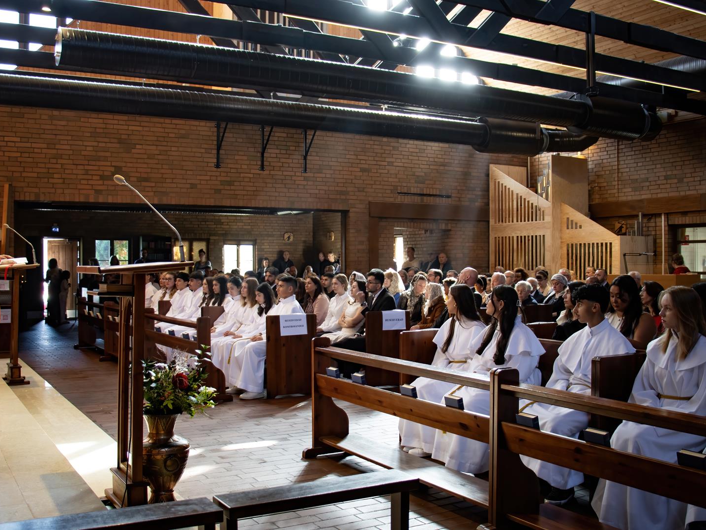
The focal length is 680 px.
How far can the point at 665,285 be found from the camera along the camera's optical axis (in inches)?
461

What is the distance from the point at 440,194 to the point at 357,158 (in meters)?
2.24

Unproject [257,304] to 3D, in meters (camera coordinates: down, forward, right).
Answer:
(0.50, 8.50, -1.19)

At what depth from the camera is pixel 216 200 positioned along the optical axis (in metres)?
13.8

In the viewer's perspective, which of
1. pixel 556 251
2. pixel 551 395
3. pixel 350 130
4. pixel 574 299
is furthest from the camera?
pixel 556 251

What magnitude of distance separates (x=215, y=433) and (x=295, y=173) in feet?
31.2

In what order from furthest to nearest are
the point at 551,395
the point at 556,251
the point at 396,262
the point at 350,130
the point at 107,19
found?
the point at 396,262
the point at 556,251
the point at 350,130
the point at 107,19
the point at 551,395

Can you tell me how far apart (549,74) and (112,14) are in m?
6.30

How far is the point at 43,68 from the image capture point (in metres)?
12.2

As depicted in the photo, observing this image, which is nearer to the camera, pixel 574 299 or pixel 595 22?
pixel 574 299

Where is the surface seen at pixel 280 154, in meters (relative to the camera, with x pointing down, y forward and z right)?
(-2.35, 14.42, -1.53)

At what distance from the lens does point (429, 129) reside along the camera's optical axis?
11583mm

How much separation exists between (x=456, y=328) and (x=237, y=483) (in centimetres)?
214

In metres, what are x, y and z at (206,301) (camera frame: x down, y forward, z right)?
(0.55, 10.17, -2.20)

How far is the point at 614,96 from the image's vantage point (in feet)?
36.6

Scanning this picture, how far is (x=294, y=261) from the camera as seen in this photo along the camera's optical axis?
19938mm

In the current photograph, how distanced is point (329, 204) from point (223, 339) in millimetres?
7278

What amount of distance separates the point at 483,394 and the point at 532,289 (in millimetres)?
4382

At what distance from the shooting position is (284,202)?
14.4m

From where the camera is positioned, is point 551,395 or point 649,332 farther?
point 649,332

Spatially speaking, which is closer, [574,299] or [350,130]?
[574,299]

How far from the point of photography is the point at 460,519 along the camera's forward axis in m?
3.74

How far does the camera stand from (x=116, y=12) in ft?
26.1
